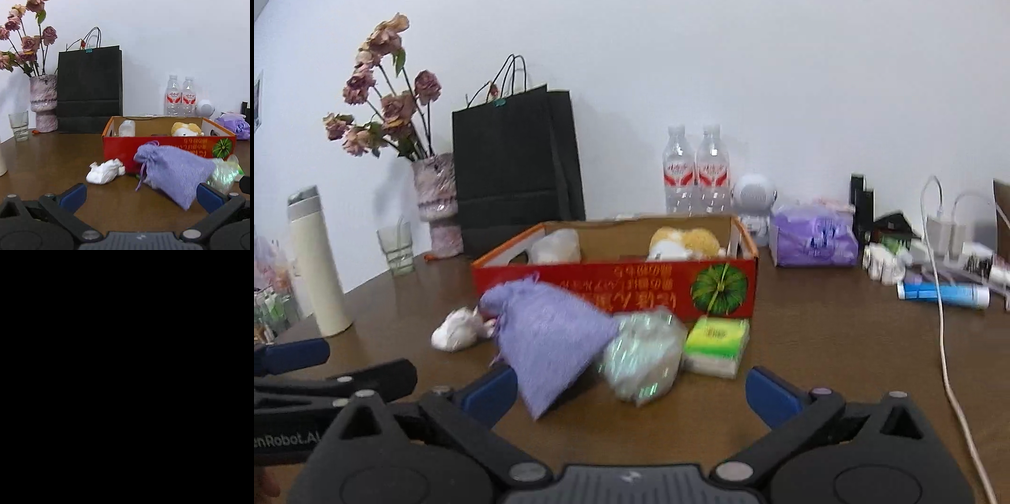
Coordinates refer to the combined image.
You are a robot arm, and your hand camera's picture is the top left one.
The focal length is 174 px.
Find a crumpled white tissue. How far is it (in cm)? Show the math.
Position in the image: (105, 174)
Endpoints: (103, 162), (107, 183)
Span in the image = √((107 - 103)² + (183 - 162)²) = 21 px
True span ≈ 3.9 cm
Distance from the camera = focal length × true span / span in the image = 174 × 3.9 / 21 = 32.3 cm
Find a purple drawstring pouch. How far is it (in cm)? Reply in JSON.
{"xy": [173, 169], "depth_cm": 26.8}
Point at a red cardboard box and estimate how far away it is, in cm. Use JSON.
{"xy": [166, 146], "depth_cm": 30.6}
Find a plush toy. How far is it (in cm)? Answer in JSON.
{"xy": [185, 129], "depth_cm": 51.4}
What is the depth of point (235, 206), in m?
0.077
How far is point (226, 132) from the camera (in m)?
0.440
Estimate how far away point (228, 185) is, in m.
0.256
